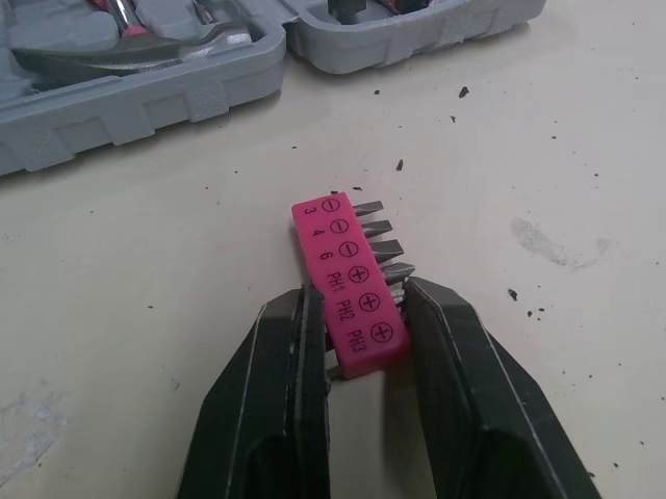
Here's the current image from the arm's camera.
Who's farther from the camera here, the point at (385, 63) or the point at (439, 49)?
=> the point at (439, 49)
